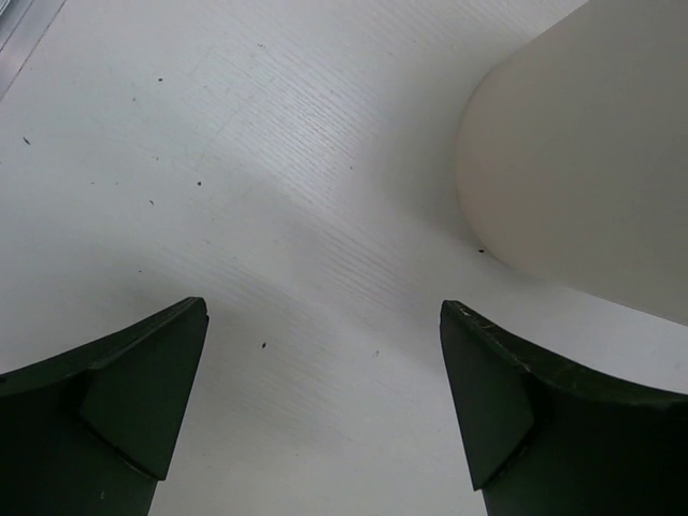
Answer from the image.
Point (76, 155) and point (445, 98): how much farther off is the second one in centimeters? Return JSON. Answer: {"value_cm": 4.2}
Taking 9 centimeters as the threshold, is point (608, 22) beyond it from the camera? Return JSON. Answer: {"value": true}
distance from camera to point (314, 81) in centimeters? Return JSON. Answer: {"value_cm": 25.1}
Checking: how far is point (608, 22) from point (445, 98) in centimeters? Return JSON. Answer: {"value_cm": 11.9}
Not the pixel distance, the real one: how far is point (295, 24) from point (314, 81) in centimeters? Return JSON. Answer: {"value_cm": 3.4}
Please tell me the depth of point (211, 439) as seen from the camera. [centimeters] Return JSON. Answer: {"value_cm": 26.2}
